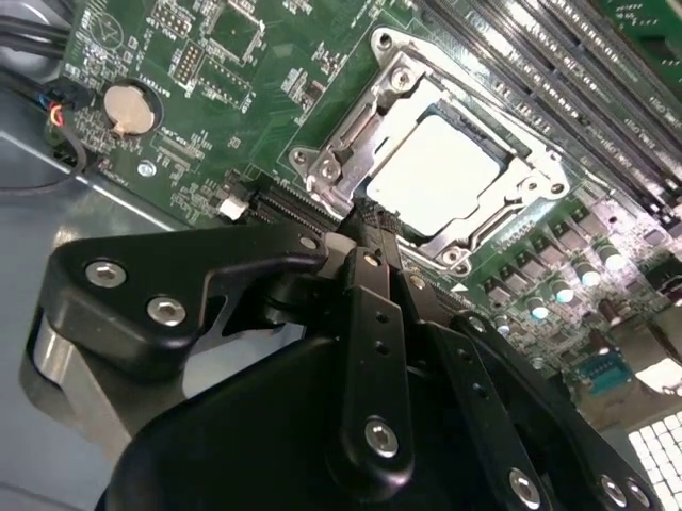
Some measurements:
Input: How much distance separates the camera from the green motherboard at (193,96)?
Output: 6.6 in
Input: Range to the thin silvery metal cpu cover at (426,127)?
Output: 6.2 in
Input: Which is nearer to the camera, would you say: the point at (372,340) or the point at (423,82)?
Output: The point at (372,340)
Input: Estimate depth: the point at (207,97).
Output: 6.6 in
